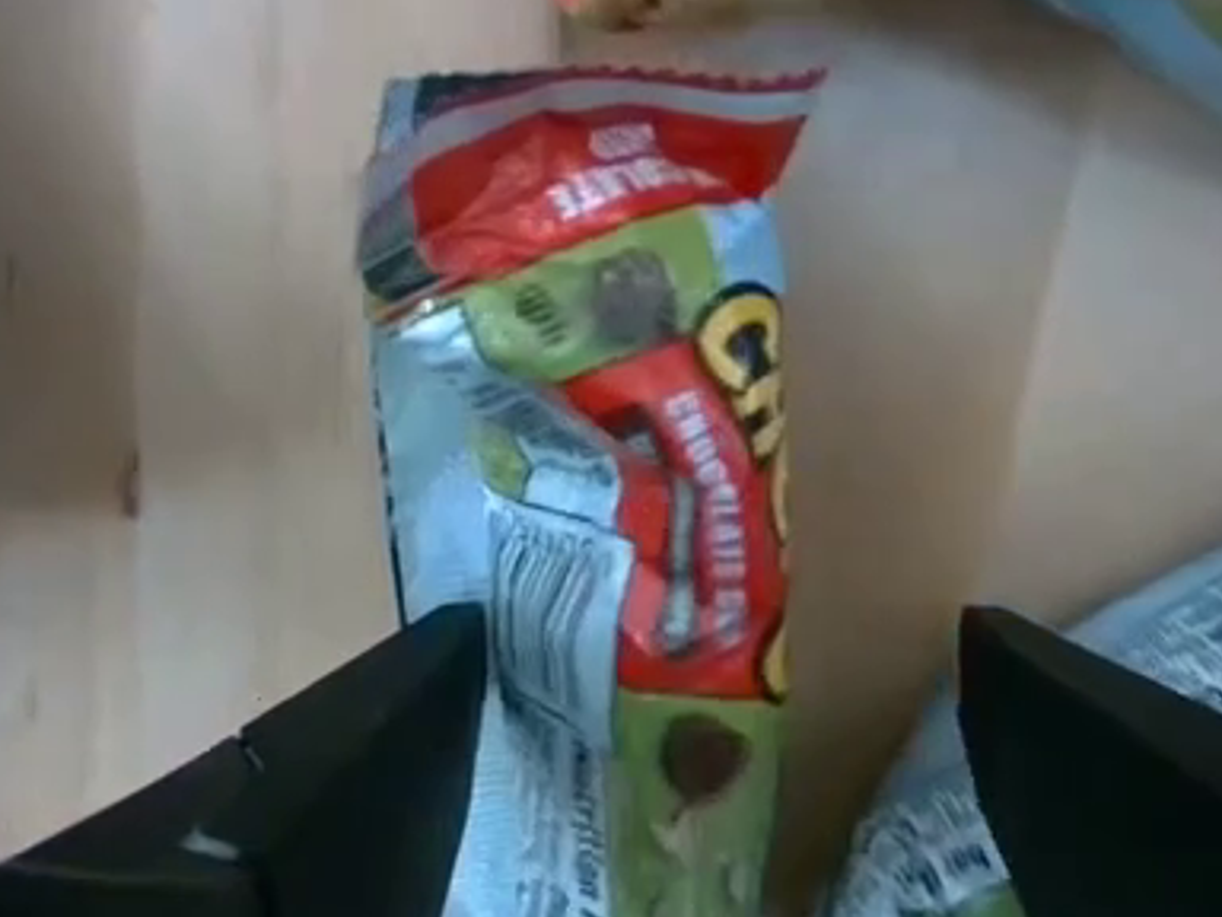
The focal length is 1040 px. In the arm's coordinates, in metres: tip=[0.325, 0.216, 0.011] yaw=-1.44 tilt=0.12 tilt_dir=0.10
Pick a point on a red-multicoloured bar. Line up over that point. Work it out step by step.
Red-multicoloured bar: at (603, 526)
Where the gripper would land: (721, 648)
Offset right in the picture ≈ -0.013 m
Offset up in the picture ≈ 0.020 m
Picture right, in the arm's axes = (cos(yaw), sin(yaw)) = (cos(-1.44), sin(-1.44)) = (0.130, -0.991)
Picture up, in the arm's axes = (-sin(yaw), cos(yaw)) = (0.991, 0.130)
Move = offset right × picture right + offset up × picture up = -0.013 × (0.130, -0.991) + 0.020 × (0.991, 0.130) = (0.018, 0.015) m
New position = tip + move = (0.325, 0.216) + (0.018, 0.015) = (0.343, 0.231) m
Length of the move = √(0.018² + 0.015²) = 0.023 m
Lined up before moving (within 0.02 m)? 0.023 ≥ 0.02, so no
